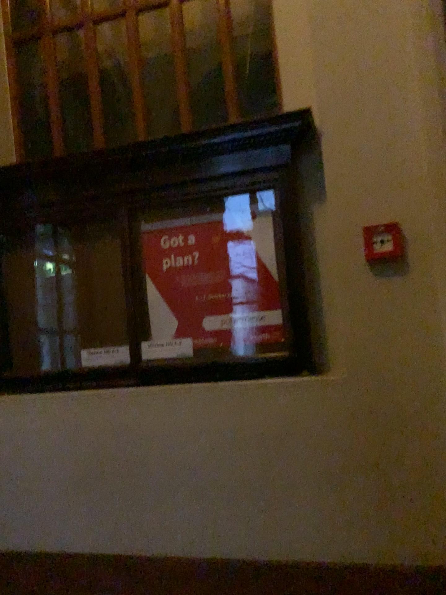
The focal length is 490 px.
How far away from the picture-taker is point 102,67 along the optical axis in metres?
2.70

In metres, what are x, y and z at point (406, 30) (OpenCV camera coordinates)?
(0.70, -0.98, 1.86)

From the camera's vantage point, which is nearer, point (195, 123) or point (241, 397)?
point (241, 397)

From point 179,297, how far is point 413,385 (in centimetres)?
107

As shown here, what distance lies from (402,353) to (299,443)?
558 mm

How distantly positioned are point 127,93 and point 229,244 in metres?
1.11

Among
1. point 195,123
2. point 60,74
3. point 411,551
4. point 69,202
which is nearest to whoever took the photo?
point 411,551

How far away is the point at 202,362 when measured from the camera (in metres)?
2.20

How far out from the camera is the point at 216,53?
8.23 feet

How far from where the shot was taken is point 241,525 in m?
2.11

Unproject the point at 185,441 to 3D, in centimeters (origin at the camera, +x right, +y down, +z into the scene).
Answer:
(-16, 66, 217)

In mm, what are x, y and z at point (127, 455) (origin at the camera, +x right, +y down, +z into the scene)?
(-429, 749, 2240)

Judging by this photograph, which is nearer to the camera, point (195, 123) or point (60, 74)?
point (195, 123)

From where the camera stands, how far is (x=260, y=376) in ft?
6.84

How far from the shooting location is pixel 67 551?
2.32m

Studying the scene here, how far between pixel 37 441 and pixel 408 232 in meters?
1.93

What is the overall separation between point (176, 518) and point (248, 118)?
1.85 meters

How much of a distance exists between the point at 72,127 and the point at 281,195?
1.32m

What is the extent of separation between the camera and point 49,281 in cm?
246

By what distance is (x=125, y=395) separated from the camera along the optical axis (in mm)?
2250

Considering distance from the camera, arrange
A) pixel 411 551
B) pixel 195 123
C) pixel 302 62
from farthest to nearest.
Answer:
1. pixel 195 123
2. pixel 302 62
3. pixel 411 551

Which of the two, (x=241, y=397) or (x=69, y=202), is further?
(x=69, y=202)

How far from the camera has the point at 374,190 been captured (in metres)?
1.95
